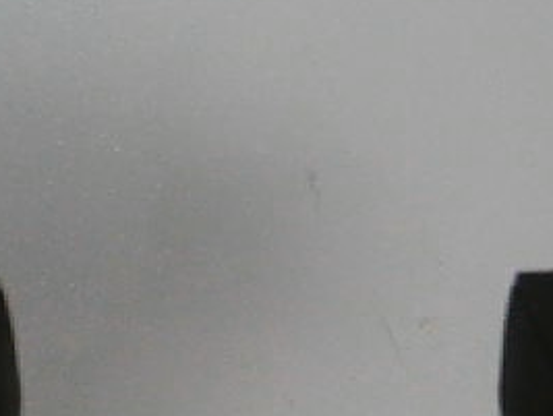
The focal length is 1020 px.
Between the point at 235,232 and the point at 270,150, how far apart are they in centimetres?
3.3

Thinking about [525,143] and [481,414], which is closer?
[481,414]

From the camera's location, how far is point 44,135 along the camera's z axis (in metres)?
0.362

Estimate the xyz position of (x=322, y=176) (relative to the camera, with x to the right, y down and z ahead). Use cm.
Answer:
(1.6, -1.1, 36.6)

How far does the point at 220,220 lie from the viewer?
360 millimetres

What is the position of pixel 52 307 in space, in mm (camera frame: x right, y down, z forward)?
(-76, 33, 349)

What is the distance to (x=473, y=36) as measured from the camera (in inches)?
15.07

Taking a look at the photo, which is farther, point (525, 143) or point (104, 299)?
point (525, 143)

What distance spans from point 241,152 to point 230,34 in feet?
0.151

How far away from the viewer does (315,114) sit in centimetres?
37.1

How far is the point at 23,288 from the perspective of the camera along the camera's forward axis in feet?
1.148

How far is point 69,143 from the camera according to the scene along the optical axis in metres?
0.362

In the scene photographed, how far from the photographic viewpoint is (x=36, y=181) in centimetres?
35.9

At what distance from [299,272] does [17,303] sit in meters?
0.096

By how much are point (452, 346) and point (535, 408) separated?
0.835ft

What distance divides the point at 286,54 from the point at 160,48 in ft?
0.155

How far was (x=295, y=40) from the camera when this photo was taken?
1.237 feet

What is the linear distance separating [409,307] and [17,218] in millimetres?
138

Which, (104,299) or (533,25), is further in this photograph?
(533,25)

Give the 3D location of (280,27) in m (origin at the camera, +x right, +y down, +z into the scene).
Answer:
(0.002, -0.067, 0.378)

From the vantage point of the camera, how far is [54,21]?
372 mm
